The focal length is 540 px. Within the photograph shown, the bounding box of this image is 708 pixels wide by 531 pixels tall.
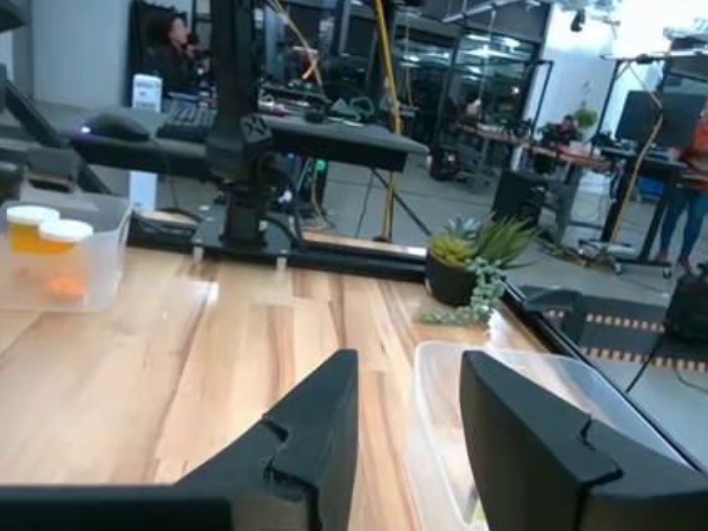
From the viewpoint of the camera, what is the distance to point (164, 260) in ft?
2.103

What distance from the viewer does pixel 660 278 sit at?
406.7cm

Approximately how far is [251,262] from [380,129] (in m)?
0.745

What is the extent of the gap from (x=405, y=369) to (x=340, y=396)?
43.1cm

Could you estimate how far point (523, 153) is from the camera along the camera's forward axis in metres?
4.672

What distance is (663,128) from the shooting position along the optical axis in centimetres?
373.1

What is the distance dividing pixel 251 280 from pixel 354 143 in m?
0.562

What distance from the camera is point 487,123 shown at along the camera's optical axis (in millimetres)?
5011

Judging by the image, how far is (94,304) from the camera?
49.4 centimetres

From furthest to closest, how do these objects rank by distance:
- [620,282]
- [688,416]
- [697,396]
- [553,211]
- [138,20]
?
1. [138,20]
2. [553,211]
3. [620,282]
4. [697,396]
5. [688,416]

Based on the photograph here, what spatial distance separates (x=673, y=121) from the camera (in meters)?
3.695

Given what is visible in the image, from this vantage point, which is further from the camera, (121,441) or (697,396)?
(697,396)

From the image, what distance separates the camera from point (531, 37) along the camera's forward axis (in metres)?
4.845

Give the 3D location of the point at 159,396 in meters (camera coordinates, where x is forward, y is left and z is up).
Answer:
(0.391, 0.140, -0.095)

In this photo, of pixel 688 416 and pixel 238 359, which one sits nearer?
pixel 238 359

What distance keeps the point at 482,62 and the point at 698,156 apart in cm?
207.5

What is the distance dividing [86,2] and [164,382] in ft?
17.594

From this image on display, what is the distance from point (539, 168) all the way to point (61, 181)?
181.73 inches

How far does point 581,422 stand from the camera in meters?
0.073

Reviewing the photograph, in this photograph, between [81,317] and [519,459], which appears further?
[81,317]

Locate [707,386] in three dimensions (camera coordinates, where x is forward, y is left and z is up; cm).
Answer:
(256.6, -172.3, -58.7)

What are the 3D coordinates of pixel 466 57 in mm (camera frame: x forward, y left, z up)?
(4922, -1024, 1887)

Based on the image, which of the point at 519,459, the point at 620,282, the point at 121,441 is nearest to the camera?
the point at 519,459
